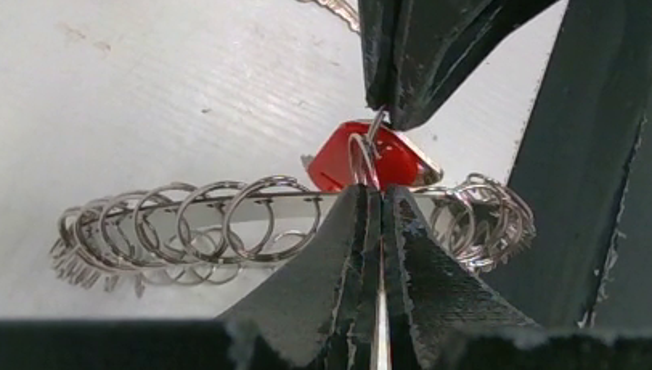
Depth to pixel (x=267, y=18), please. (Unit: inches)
12.3in

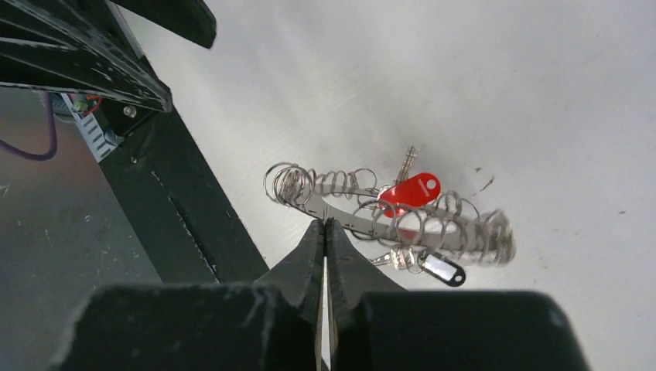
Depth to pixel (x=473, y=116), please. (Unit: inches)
12.2in

